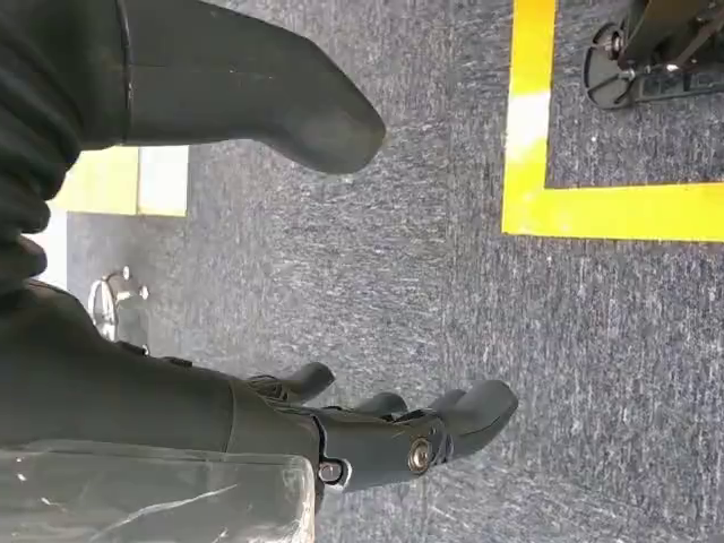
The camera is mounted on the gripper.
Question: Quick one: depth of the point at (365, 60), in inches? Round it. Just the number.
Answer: 35

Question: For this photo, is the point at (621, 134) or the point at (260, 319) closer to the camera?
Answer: point at (621, 134)

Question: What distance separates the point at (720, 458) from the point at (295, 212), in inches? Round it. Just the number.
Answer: 32

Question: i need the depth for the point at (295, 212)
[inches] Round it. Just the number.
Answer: 41

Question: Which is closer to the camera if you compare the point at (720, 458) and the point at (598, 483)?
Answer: point at (720, 458)

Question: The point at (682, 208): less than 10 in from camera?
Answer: No

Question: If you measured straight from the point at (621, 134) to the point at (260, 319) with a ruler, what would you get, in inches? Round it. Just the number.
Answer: 33

